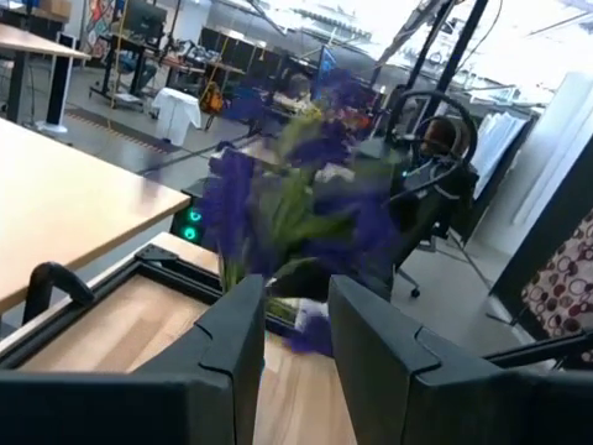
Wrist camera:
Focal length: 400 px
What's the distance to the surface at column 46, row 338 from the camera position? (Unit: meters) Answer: 0.45
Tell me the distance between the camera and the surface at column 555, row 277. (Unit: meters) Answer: 3.27
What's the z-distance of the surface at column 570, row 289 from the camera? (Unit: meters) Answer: 3.07
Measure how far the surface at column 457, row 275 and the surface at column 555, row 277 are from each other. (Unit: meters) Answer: 1.00
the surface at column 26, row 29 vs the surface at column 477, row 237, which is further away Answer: surface at column 477, row 237
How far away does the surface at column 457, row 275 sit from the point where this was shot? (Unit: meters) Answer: 4.18
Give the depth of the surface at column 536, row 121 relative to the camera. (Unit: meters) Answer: 4.73
